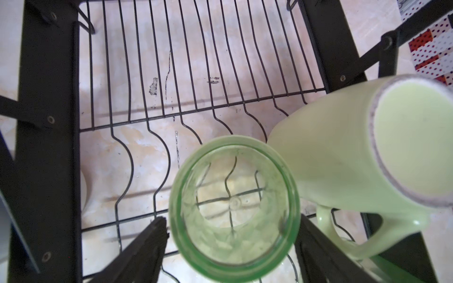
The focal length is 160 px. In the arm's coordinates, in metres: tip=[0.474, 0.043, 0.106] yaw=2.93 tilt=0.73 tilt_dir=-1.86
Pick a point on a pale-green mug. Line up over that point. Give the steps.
Pale-green mug: at (364, 145)
Going straight down, the gripper lands at: (223, 209)
Offset right in the image ≈ 0.059 m
Offset up in the image ≈ 0.041 m
Image right, in the arm's axes = (cos(yaw), sin(yaw)) = (cos(2.93), sin(2.93)) = (-0.978, 0.210)
Image up, in the arm's axes = (-sin(yaw), cos(yaw)) = (-0.210, -0.978)
Move = offset right × image right + offset up × image up = 0.059 × (-0.978, 0.210) + 0.041 × (-0.210, -0.978) = (-0.066, -0.028) m
Goal = tip + move = (0.474, 0.043) + (-0.066, -0.028) = (0.408, 0.015) m
Length of the move = √((-0.066)² + (-0.028)²) = 0.072 m
Lined up before the move (within 0.02 m)? 0.072 ≥ 0.02, so no
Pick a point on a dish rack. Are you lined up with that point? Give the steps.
Dish rack: at (63, 38)
Going straight down, the gripper lands at: (223, 209)
Offset right in the image ≈ -0.162 m
Offset up in the image ≈ 0.151 m
Image right, in the arm's axes = (cos(yaw), sin(yaw)) = (cos(2.93), sin(2.93)) = (-0.978, 0.210)
Image up, in the arm's axes = (-sin(yaw), cos(yaw)) = (-0.210, -0.978)
Move = offset right × image right + offset up × image up = -0.162 × (-0.978, 0.210) + 0.151 × (-0.210, -0.978) = (0.127, -0.182) m
Goal = tip + move = (0.474, 0.043) + (0.127, -0.182) = (0.601, -0.139) m
Length of the move = √(0.127² + (-0.182)²) = 0.222 m
Lined up (within 0.02 m)? 0.222 ≥ 0.02, so no
